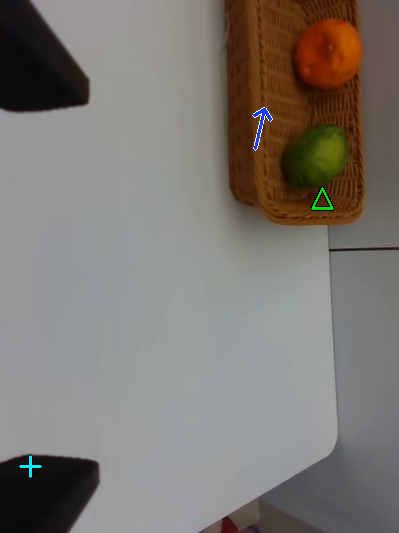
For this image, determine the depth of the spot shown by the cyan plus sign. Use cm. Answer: Roughly 12 cm.
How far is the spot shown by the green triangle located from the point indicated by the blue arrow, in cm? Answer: Straight line: 17 cm.
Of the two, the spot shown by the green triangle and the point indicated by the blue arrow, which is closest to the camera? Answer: The point indicated by the blue arrow, by the look of it.
